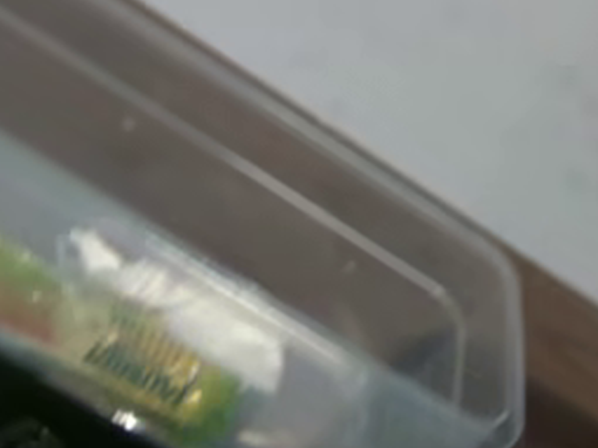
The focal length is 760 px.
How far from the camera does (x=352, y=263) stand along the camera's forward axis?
1.220 ft

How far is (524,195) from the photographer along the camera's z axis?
2.020 ft

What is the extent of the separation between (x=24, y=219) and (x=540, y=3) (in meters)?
0.391

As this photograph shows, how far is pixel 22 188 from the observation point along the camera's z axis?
0.383 meters

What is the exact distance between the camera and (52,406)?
10.48 inches

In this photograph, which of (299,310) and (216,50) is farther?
(216,50)

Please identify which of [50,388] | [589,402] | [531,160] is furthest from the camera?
[531,160]

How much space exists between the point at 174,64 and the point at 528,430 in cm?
28.7

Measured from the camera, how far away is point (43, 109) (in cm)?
37.6

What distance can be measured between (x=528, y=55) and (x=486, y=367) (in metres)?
0.347

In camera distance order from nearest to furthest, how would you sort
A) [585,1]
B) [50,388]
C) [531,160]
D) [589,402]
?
[50,388] < [589,402] < [585,1] < [531,160]

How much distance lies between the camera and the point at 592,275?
0.631 metres

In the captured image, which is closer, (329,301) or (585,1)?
(329,301)

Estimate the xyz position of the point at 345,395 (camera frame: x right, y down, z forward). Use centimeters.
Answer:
(1.6, 5.4, 24.5)

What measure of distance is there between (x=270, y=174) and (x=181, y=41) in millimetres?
310

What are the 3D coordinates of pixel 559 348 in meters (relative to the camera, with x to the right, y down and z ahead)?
(0.191, 0.092, 0.543)

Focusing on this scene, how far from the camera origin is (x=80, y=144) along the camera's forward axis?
382 millimetres

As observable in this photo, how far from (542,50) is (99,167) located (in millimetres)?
350

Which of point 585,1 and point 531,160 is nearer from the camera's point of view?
point 585,1

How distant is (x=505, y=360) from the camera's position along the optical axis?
28.5cm

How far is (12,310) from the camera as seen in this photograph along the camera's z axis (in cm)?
29.5

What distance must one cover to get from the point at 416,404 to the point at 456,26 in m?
0.402

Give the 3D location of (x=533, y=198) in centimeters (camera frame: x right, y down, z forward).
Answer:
(19.5, -2.1, 61.5)
